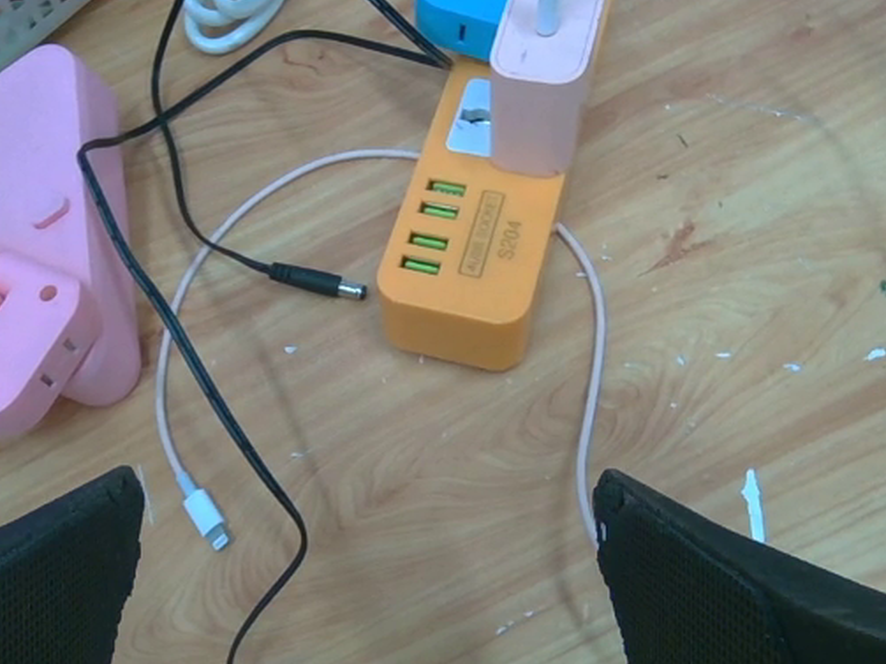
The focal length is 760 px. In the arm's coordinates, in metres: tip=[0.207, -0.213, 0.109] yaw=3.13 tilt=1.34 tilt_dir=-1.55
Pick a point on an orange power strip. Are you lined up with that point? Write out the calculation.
Orange power strip: pixel (471, 236)
Spot straight below the gripper: (411, 588)
Gap right in the image ≈ 0.024 m
Gap up in the image ≈ 0.101 m
Image right, in the arm's axes = (cos(yaw), sin(yaw)) = (cos(3.13), sin(3.13)) = (-1.000, 0.012)
Image up, in the arm's axes = (-sin(yaw), cos(yaw)) = (-0.012, -1.000)
Move = gap right × image right + gap up × image up = 0.024 × (-1.000, 0.012) + 0.101 × (-0.012, -1.000) = (-0.025, -0.101) m
Target = tip + move = (0.207, -0.213) + (-0.025, -0.101) = (0.182, -0.314) m
Distance to move = √((-0.025)² + (-0.101)²) = 0.104 m
Lined up (within 0.02 m)? 0.104 ≥ 0.02, so no
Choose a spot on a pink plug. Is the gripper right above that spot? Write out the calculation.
Pink plug: pixel (543, 55)
Spot straight below the gripper: (411, 588)
Gap right in the image ≈ 0.046 m
Gap up in the image ≈ 0.131 m
Image right, in the arm's axes = (cos(yaw), sin(yaw)) = (cos(3.13), sin(3.13)) = (-1.000, 0.012)
Image up, in the arm's axes = (-sin(yaw), cos(yaw)) = (-0.012, -1.000)
Move = gap right × image right + gap up × image up = 0.046 × (-1.000, 0.012) + 0.131 × (-0.012, -1.000) = (-0.048, -0.130) m
Target = tip + move = (0.207, -0.213) + (-0.048, -0.130) = (0.159, -0.343) m
Distance to move = √((-0.048)² + (-0.130)²) = 0.139 m
Lined up (within 0.02 m)? 0.139 ≥ 0.02, so no
